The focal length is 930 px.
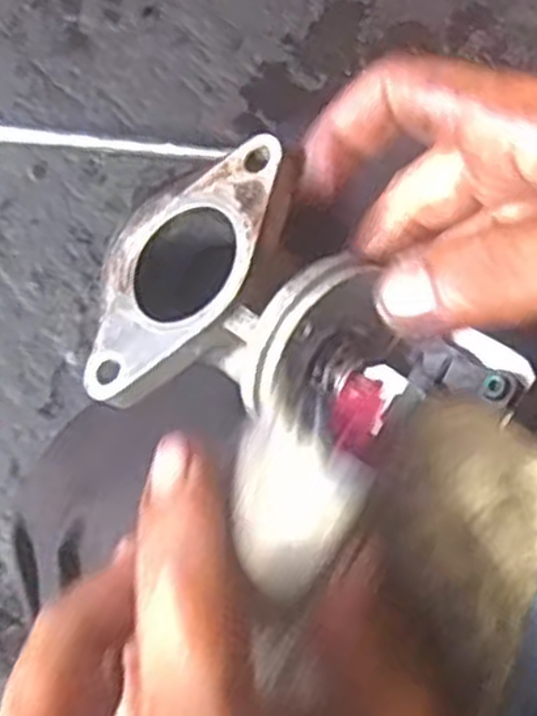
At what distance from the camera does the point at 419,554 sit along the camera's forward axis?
23.2 cm

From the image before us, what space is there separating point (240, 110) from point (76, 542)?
57.0cm

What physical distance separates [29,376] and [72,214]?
0.467ft

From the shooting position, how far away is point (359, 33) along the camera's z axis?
2.679ft

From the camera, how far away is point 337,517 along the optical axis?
0.183 metres

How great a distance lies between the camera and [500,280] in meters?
0.216

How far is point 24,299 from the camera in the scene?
0.798 meters

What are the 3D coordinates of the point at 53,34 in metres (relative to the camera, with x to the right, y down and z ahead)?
(-0.204, -0.304, 0.855)

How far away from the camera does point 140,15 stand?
2.788 ft

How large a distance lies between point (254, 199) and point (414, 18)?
623 millimetres

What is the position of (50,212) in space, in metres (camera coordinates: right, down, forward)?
(-0.190, -0.128, 0.815)

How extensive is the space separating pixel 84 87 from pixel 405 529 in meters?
0.701

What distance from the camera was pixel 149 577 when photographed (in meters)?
0.196

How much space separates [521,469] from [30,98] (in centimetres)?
71.2

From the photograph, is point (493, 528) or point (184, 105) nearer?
point (493, 528)

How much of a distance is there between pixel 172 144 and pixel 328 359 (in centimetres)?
56.3

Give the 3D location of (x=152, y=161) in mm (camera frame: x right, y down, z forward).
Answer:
(-102, -173, 809)

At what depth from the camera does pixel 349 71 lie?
2.677 ft

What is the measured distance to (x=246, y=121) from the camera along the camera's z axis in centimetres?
81.3
